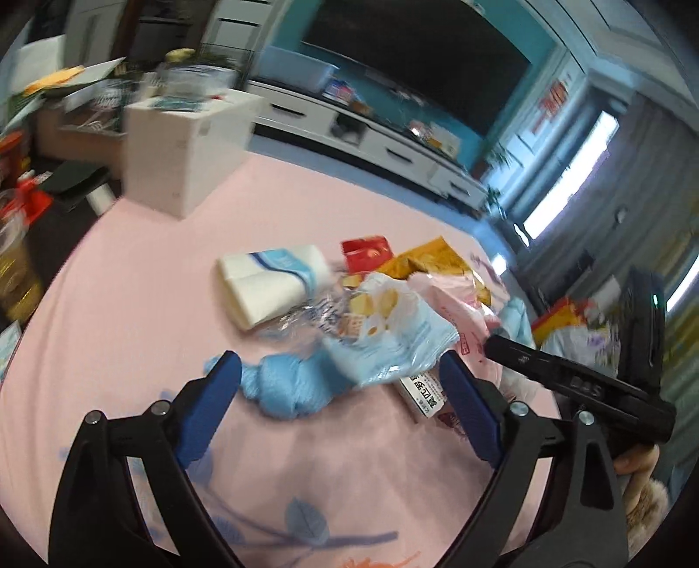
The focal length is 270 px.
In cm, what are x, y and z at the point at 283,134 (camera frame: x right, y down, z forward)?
(-37.5, -100.2, 159.6)

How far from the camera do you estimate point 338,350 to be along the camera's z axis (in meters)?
0.158

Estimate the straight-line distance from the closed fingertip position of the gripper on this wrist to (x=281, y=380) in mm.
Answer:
56

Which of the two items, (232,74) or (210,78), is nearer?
(210,78)

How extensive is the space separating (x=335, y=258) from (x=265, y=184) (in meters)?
0.166

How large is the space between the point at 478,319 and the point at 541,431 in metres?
0.164

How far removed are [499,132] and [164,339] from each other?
8.858 feet

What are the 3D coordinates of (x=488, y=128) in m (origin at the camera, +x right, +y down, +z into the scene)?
(1.314, -1.352, 1.801)

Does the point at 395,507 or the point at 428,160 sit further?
the point at 428,160

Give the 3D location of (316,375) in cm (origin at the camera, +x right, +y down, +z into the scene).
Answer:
(-1.6, 6.4, 17.5)

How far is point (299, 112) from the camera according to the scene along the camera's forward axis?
1.473 meters

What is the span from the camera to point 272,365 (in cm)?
16.8

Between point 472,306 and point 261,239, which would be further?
point 261,239

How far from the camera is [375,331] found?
6.95 inches

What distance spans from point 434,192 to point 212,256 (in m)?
2.119

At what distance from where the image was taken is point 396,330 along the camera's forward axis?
0.167 m

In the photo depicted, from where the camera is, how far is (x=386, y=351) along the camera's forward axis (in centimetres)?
15.3

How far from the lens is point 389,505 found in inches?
6.08

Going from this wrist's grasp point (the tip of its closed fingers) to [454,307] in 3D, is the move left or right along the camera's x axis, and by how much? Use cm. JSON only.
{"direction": "right", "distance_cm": 9.6}

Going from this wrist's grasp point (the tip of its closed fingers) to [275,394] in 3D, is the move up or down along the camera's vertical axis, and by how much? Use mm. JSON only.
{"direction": "down", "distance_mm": 36}

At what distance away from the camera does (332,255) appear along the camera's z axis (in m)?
0.330

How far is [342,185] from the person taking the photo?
1.568 feet

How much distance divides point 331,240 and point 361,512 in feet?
1.006

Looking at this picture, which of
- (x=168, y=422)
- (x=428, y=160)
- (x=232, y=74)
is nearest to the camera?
(x=168, y=422)

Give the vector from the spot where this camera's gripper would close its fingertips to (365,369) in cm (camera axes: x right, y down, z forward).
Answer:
(1.5, 1.3, 1.1)

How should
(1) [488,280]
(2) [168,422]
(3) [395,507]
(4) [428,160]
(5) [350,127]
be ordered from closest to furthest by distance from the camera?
(2) [168,422] < (3) [395,507] < (1) [488,280] < (5) [350,127] < (4) [428,160]

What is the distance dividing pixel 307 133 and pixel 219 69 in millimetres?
1546
